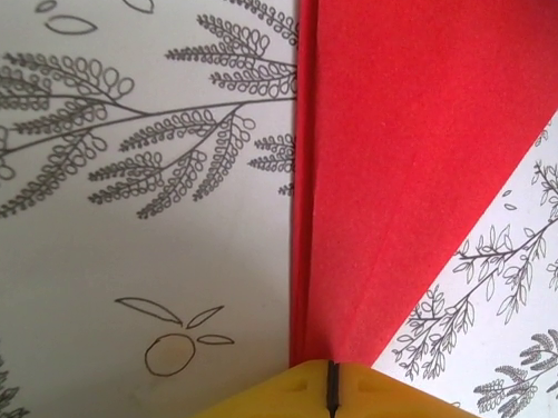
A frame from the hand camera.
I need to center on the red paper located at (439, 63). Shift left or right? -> Right.
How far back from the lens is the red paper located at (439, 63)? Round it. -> 10 cm.
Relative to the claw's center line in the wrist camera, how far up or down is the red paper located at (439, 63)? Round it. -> 6 cm up.
